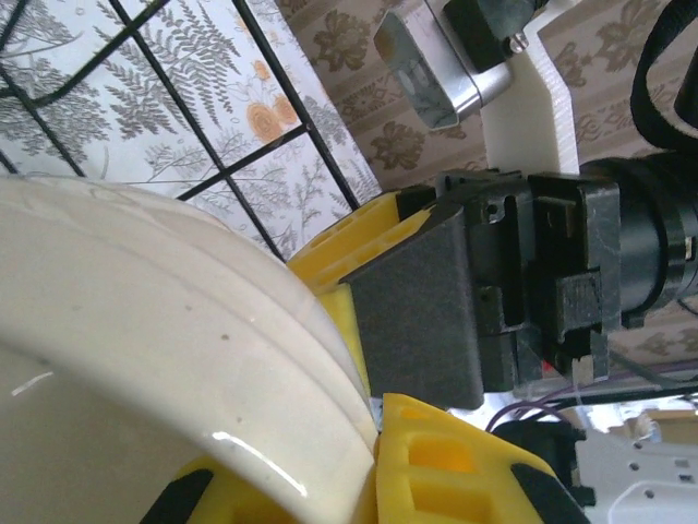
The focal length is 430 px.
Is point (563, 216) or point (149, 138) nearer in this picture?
point (563, 216)

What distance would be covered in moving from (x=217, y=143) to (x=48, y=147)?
0.12 m

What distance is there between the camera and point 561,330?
115 millimetres

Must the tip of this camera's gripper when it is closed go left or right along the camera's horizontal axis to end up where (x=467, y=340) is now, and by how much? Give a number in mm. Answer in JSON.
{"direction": "right", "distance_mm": 31}

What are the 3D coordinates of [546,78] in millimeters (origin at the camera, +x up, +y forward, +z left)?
(57, 130, -60)

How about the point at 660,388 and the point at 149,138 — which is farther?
the point at 660,388

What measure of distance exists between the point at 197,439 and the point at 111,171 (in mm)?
234

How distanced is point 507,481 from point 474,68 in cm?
11.8

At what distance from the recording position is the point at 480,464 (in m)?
0.06

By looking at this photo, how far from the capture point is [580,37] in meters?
0.42

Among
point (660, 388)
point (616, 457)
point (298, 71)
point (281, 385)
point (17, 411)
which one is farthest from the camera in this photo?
point (660, 388)

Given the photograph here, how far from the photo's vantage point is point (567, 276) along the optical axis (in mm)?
111

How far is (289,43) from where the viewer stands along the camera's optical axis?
435mm

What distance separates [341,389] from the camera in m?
0.07

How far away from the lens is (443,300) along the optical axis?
4.58 inches

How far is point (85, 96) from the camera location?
238mm

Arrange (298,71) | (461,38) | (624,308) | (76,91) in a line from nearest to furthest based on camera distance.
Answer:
(461,38)
(624,308)
(76,91)
(298,71)

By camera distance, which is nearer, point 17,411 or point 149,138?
point 17,411

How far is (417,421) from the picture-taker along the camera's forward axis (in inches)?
3.06

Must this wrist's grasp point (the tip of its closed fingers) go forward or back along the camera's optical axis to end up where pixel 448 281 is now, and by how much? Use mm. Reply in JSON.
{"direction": "forward", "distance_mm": 22}

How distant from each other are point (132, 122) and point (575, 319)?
26.3cm

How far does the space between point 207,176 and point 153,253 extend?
0.26 m

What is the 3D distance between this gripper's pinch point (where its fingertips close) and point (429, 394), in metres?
0.04

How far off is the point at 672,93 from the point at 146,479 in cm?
51.3

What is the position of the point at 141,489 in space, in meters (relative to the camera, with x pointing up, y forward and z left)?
(-0.062, 0.115, 0.058)

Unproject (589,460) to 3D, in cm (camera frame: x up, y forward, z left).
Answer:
(-15.0, 32.0, -18.0)

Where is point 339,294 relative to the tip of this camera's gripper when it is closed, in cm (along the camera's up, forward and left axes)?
(2.6, 1.7, 0.5)
